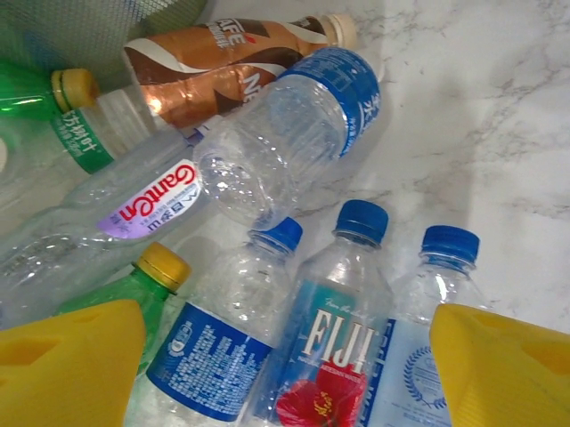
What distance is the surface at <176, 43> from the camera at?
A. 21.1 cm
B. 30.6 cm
A
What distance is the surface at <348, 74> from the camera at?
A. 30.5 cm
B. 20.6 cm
B
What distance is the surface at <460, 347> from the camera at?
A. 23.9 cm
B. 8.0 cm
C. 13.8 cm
B
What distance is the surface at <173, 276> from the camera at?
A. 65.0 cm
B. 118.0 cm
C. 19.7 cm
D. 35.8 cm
C
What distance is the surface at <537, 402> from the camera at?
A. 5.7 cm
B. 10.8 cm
A
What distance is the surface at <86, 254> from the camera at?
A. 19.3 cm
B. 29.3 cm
A
